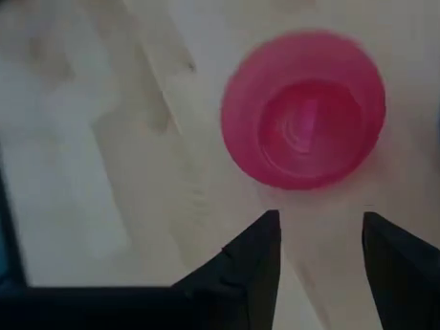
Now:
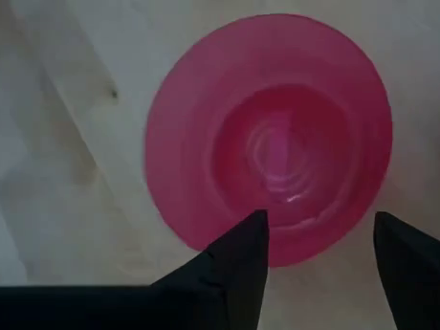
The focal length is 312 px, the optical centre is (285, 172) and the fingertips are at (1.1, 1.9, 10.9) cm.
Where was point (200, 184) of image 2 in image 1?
[250, 142]
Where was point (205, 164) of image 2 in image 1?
[254, 132]
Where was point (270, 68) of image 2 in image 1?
[308, 66]
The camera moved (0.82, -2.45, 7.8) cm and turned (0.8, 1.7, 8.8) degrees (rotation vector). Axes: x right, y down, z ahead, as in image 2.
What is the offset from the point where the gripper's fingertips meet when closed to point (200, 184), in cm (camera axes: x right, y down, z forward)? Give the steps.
In image 1: (250, 142)
Lens distortion: small
Corrected for the turn = (250, 142) rotated by (-0.8, -1.7, -8.8) degrees = (237, 153)
Shift in x = 237 − 200 = 37 px
Pixels from centre = 237 − 285 = -48 px
Depth = (focal length × move right − pixels from centre × move ahead) / shift = (312 × 0.82 − (-48) × 7.8) / 37 = (255.84 − (-374.4)) / 37 = 630.24 / 37 = 17.0 cm
Right of the camera = (x − centre x) × depth / focal length = (200 − 285) × 17.0 / 312 = -4.6 cm
Down from the camera = (y − centre y) × depth / focal length = (184 − 172) × 17.0 / 312 = 0.7 cm
From the fingertips = (right, down, depth) − fingertips = (-4.6, 0.7, 17.0) − (1.1, 1.9, 10.9) = (-5.7, -1.2, 6.1) cm
Is that point where the fingertips would close? no
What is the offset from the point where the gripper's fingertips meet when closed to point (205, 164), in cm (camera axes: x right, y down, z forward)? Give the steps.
In image 1: (254, 132)
Lens distortion: small
Corrected for the turn = (254, 132) rotated by (-0.8, -1.7, -8.8) degrees = (239, 142)
Shift in x = 239 − 205 = 34 px
Pixels from centre = 239 − 285 = -46 px
Depth = (focal length × move right − pixels from centre × move ahead) / shift = (312 × 0.82 − (-46) × 7.8) / 34 = (255.84 − (-358.8)) / 34 = 614.64 / 34 = 18.1 cm
Right of the camera = (x − centre x) × depth / focal length = (205 − 285) × 18.1 / 312 = -4.6 cm
Down from the camera = (y − centre y) × depth / focal length = (164 − 172) × 18.1 / 312 = -0.5 cm
From the fingertips = (right, down, depth) − fingertips = (-4.6, -0.5, 18.1) − (1.1, 1.9, 10.9) = (-5.7, -2.4, 7.2) cm
Is that point where the fingertips would close? no
